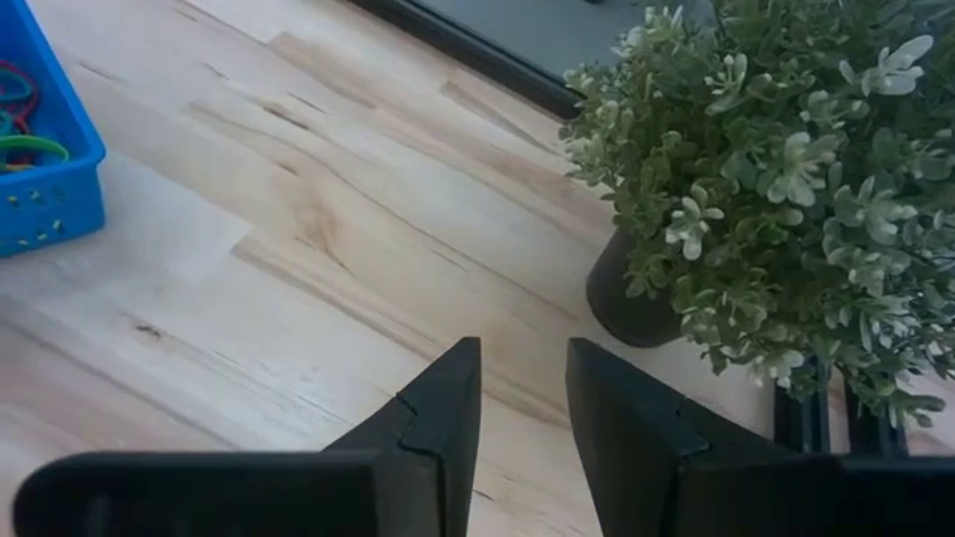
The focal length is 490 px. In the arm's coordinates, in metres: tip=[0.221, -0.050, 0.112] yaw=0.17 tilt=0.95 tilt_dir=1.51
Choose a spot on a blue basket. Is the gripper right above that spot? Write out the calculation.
Blue basket: at (51, 199)
Where the gripper would land: (406, 462)
Error right in the picture: about -0.166 m
Error up in the picture: about 0.090 m
Picture right, in the arm's axes = (cos(yaw), sin(yaw)) = (cos(0.17), sin(0.17)) = (0.986, 0.169)
Picture up, in the arm's axes = (-sin(yaw), cos(yaw)) = (-0.169, 0.986)
Move = error right * picture right + error up * picture up = -0.166 * (0.986, 0.169) + 0.090 * (-0.169, 0.986) = (-0.179, 0.061) m
Goal = tip + move = (0.221, -0.050) + (-0.179, 0.061) = (0.042, 0.011) m
Length of the move = sqrt((-0.179)^2 + 0.061^2) = 0.189 m
Lined up (within 0.02 m)? 0.189 >= 0.02, so no
